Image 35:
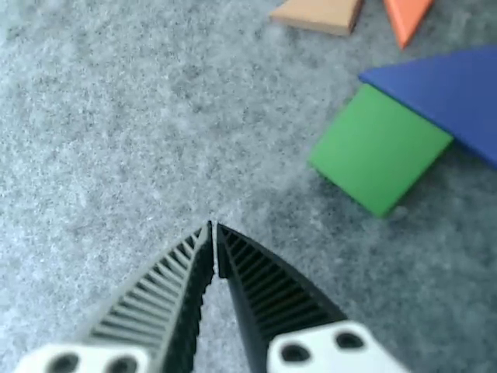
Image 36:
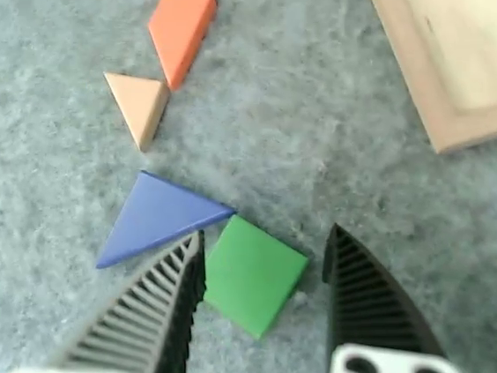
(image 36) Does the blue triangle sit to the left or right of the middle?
Left
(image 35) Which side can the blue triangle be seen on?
Right
